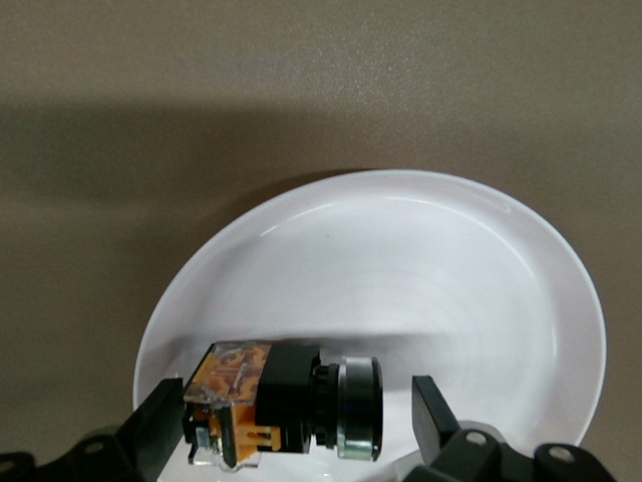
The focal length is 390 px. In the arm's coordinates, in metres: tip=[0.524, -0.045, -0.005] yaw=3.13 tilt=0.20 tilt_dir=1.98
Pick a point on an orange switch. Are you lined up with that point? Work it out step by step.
Orange switch: at (282, 401)
Spot straight below the gripper: (297, 384)
Error right in the picture ≈ -0.005 m
Error up in the picture ≈ 0.019 m (measured parallel to the ground, though from here the point appears below the landing spot)
Picture right, in the arm's axes = (cos(yaw), sin(yaw)) = (cos(3.13), sin(3.13)) = (-1.000, 0.012)
Picture up, in the arm's axes = (-sin(yaw), cos(yaw)) = (-0.012, -1.000)
Move = error right * picture right + error up * picture up = -0.005 * (-1.000, 0.012) + 0.019 * (-0.012, -1.000) = (0.005, -0.019) m
New position = tip + move = (0.524, -0.045) + (0.005, -0.019) = (0.529, -0.064) m
Distance to move = sqrt(0.005^2 + (-0.019)^2) = 0.01965 m
Lined up (within 0.02 m)? 0.01965 < 0.02, so yes
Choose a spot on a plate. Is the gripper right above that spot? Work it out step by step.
Plate: at (451, 272)
Spot straight below the gripper: (297, 384)
Error right in the picture ≈ 0.062 m
Error up in the picture ≈ 0.049 m
Picture right, in the arm's axes = (cos(yaw), sin(yaw)) = (cos(3.13), sin(3.13)) = (-1.000, 0.012)
Picture up, in the arm's axes = (-sin(yaw), cos(yaw)) = (-0.012, -1.000)
Move = error right * picture right + error up * picture up = 0.062 * (-1.000, 0.012) + 0.049 * (-0.012, -1.000) = (-0.063, -0.048) m
New position = tip + move = (0.524, -0.045) + (-0.063, -0.048) = (0.461, -0.093) m
Distance to move = sqrt((-0.063)^2 + (-0.048)^2) = 0.079 m
Lined up (within 0.02 m)? 0.079 >= 0.02, so no
